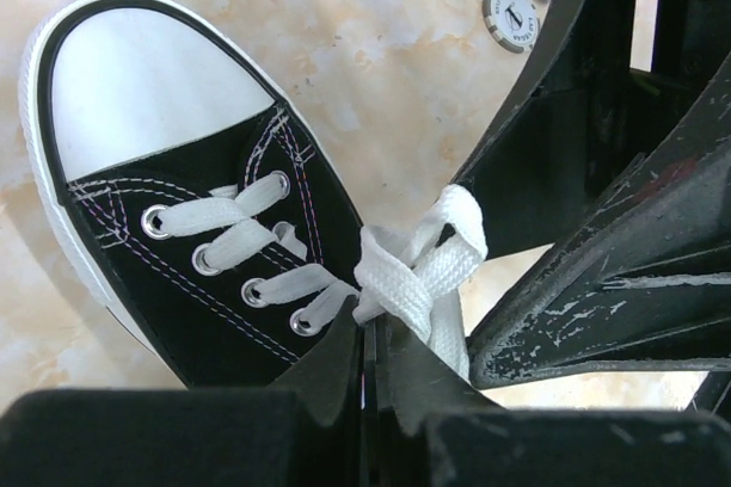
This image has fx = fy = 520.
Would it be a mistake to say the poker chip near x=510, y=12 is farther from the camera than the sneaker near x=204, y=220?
no

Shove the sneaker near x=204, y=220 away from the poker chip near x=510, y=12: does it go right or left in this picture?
left

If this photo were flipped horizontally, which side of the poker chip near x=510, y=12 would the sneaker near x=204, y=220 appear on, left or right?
right

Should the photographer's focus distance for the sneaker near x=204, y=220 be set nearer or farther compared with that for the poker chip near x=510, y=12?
nearer

